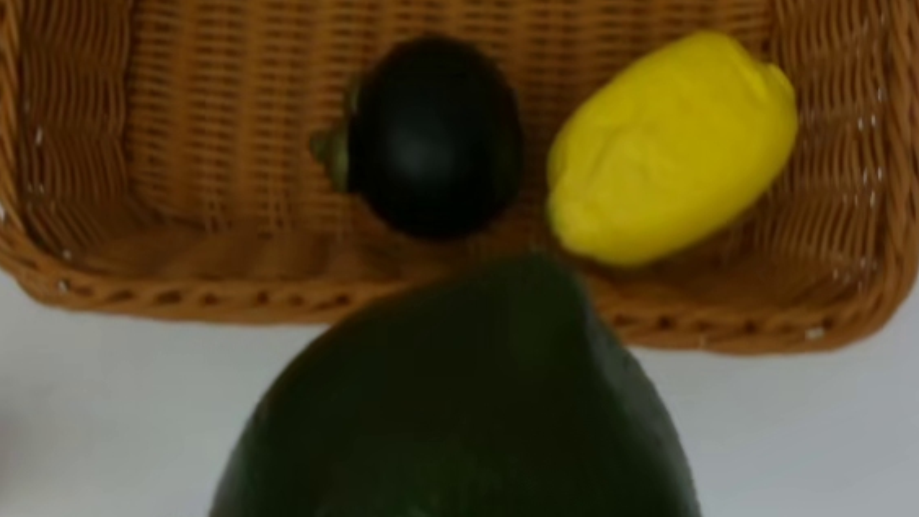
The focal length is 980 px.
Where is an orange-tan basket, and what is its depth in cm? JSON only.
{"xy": [150, 183], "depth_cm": 36.1}
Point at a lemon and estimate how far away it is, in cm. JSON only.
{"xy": [686, 137], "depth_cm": 30.4}
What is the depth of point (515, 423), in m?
0.091
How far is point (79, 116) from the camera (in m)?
0.339
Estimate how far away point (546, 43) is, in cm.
36.4
